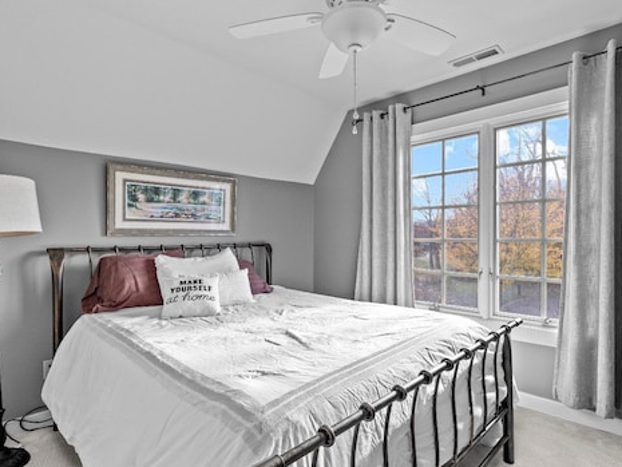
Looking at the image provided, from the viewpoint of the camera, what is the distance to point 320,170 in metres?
4.13

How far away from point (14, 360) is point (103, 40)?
81.5 inches

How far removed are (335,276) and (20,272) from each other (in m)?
2.59

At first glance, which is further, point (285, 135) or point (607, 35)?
point (285, 135)

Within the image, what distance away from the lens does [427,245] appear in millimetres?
3268

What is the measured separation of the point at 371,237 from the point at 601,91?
194 cm

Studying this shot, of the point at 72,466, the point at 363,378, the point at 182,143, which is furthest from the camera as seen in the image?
the point at 182,143

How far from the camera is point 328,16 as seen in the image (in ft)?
5.23

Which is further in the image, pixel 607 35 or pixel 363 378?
pixel 607 35

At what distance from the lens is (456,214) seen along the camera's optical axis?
3.06m

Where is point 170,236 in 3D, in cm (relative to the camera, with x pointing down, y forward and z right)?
(3, 314, -115)

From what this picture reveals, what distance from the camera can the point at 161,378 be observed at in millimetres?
1381

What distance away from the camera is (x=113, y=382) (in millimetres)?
1627

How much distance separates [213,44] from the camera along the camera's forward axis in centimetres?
257

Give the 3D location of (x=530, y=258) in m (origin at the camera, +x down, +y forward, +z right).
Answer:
(0.19, 2.65, 1.60)

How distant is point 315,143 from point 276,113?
63 centimetres

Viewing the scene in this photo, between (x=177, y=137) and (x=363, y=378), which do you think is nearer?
(x=363, y=378)

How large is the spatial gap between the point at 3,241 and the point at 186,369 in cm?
182

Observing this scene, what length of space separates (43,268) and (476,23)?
3.16 metres

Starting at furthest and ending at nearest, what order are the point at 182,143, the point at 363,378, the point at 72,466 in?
the point at 182,143
the point at 72,466
the point at 363,378

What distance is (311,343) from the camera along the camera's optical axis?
1.69 meters

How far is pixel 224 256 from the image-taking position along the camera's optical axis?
287 centimetres

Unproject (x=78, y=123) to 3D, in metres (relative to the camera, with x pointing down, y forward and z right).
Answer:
(-0.72, 2.61, -1.54)
